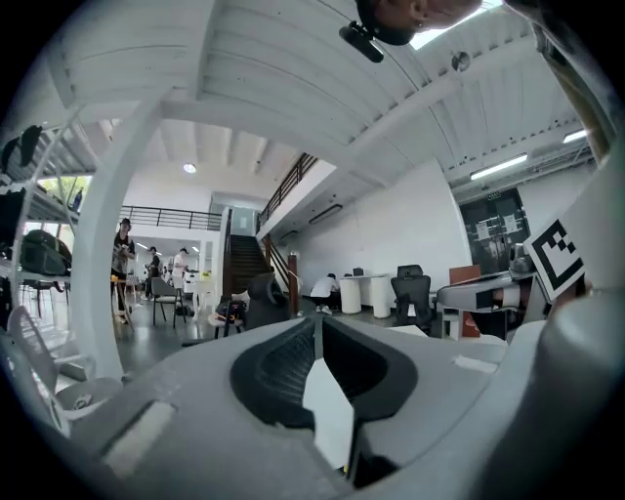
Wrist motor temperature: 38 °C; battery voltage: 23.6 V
Q: distance camera the staircase located at column 243, row 276
I need it in metres.
A: roughly 3.9 m
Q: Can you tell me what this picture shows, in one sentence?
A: It's a wide fisheye view of a bright, high-ceilinged workspace with office chairs, desks, a few people and a staircase leading to an upper level, with gripper parts in the foreground.
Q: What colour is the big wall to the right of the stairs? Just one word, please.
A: White
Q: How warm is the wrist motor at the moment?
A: The wrist motor is at 38 °C.
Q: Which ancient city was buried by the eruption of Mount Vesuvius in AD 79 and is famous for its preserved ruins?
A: The city was Pompeii.
